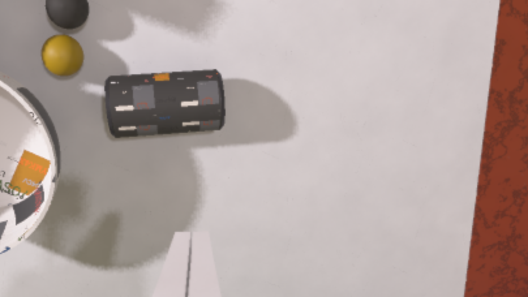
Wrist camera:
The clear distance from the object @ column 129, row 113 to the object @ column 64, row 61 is 0.029 meters.
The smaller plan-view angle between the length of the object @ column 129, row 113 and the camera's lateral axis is 2°.
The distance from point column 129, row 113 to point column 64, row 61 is 0.085 meters.
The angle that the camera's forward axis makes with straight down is 18°.
